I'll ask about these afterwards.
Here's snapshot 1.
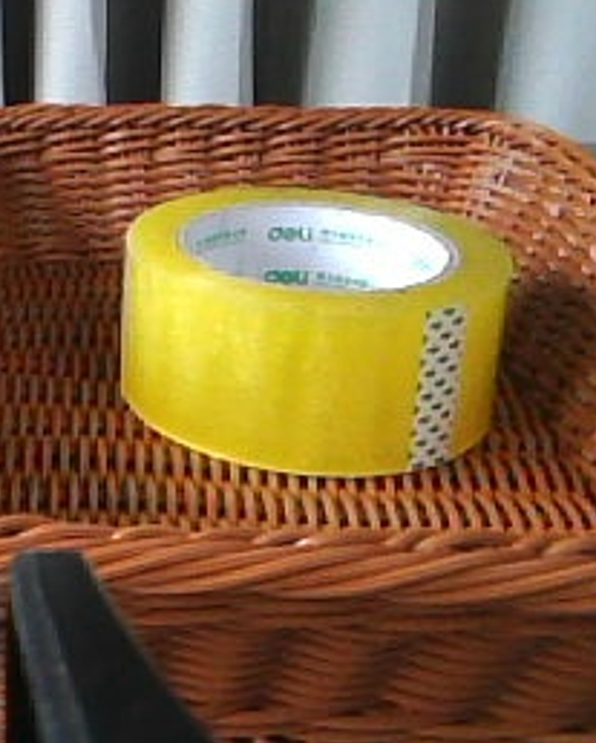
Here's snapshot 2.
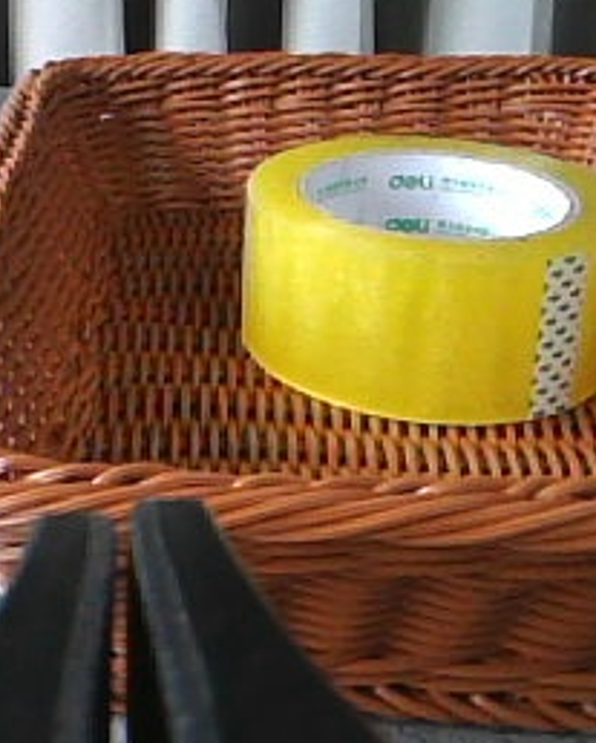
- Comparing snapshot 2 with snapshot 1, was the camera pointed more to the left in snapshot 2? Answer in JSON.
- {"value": "yes"}
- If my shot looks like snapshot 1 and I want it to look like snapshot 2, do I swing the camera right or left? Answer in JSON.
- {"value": "left"}
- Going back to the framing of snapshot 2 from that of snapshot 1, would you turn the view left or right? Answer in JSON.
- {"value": "left"}
